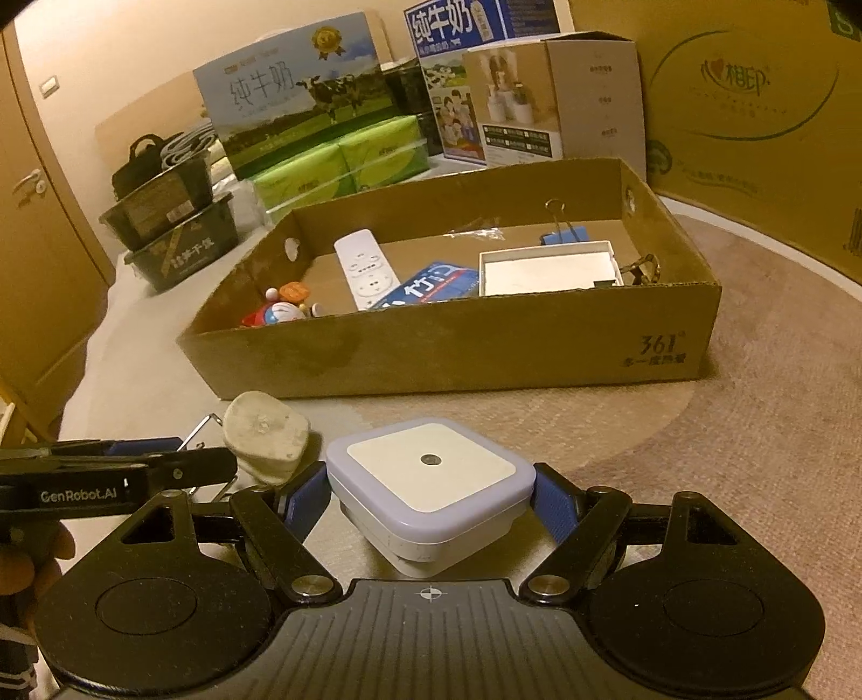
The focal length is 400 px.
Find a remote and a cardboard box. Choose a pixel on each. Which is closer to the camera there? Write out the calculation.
Remote: at (369, 273), depth ≈ 32.9 cm
Cardboard box: at (612, 334), depth ≈ 18.3 cm
Depths: 18.3 < 32.9
Closer: cardboard box
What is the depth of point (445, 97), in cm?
50.3
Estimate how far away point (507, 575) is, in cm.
15.3
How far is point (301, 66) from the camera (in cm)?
43.6
